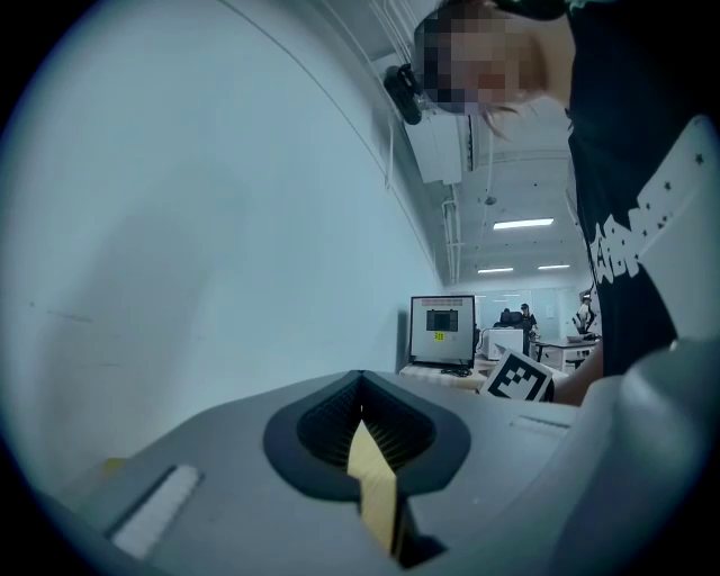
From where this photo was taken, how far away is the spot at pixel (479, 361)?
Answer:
Approximately 1085 mm.
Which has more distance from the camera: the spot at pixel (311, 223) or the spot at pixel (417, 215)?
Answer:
The spot at pixel (417, 215).
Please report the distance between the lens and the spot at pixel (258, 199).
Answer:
Approximately 371 mm.
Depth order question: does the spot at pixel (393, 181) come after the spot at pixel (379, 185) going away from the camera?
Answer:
Yes.
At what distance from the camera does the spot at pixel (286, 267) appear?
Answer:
Approximately 448 mm.
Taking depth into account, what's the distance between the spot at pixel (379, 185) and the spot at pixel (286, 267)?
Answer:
Approximately 974 mm.
